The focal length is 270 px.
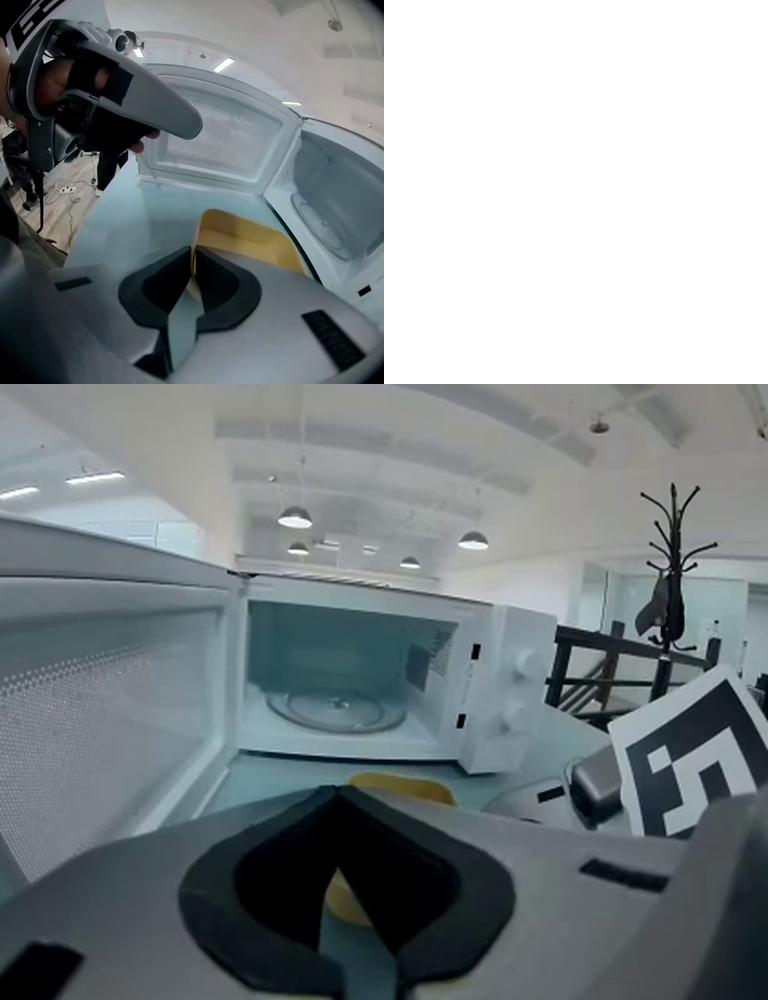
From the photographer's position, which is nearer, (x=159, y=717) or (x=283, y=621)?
(x=159, y=717)

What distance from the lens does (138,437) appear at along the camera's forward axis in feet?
4.319

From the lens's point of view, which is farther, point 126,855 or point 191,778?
point 191,778

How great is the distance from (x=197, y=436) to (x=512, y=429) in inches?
170.47

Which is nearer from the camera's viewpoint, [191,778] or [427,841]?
[427,841]

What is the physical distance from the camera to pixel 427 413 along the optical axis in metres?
2.582

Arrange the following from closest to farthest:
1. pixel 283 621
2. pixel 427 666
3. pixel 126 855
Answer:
pixel 126 855
pixel 427 666
pixel 283 621

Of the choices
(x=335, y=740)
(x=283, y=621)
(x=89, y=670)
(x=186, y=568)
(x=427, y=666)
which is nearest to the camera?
(x=89, y=670)

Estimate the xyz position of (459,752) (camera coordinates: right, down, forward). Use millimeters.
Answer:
(118, 95, 433)

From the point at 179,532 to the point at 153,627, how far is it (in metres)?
5.398

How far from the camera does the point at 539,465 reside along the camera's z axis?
3312mm

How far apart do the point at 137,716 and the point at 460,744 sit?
40.8 centimetres

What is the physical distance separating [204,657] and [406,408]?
4.268 m

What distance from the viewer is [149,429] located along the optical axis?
1.382 metres

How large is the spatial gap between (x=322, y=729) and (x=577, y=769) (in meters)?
0.325

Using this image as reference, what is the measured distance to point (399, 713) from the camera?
0.508 meters

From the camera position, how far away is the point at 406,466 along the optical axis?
141.81 inches

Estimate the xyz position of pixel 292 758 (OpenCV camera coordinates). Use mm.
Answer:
(-132, 101, 389)

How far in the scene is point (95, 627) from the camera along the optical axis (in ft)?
0.295

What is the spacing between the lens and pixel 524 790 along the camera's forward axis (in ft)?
0.549

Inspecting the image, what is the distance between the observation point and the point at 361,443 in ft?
10.287

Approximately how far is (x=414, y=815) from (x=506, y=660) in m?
0.331

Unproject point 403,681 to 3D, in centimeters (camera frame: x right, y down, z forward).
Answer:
(4.0, -2.0, 57.8)
